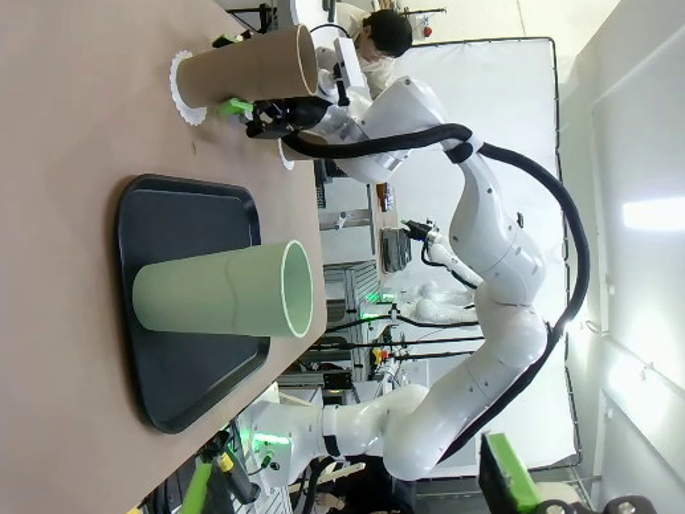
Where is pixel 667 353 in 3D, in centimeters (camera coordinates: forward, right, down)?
(261.0, 212.8, 61.4)

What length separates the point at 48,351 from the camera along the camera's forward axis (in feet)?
1.027

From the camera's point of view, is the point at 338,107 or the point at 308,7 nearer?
the point at 338,107

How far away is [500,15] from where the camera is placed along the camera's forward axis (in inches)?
143.78

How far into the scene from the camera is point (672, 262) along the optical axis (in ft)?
8.411

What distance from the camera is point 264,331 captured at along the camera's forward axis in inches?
16.05

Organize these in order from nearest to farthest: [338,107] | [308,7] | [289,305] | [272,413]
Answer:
[289,305] → [338,107] → [272,413] → [308,7]

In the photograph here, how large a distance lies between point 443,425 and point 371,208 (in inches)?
61.50

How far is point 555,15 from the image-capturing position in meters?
3.499

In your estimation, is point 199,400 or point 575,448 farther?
point 575,448

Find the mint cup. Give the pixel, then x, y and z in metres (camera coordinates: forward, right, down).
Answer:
(215, 290), at (0.398, -0.108, 0.028)

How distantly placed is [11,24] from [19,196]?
0.132 meters

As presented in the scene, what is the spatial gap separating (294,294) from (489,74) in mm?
3288

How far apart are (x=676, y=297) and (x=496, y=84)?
1945 mm

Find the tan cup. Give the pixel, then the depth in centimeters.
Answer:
[248, 69], 50.1 centimeters

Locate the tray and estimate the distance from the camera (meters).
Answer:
(190, 207), 0.553 meters

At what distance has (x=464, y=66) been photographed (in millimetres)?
3263

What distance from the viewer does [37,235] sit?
311 mm

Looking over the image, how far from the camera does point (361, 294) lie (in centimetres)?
277.0

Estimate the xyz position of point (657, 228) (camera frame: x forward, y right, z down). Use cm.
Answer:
(272.7, 209.7, -21.0)
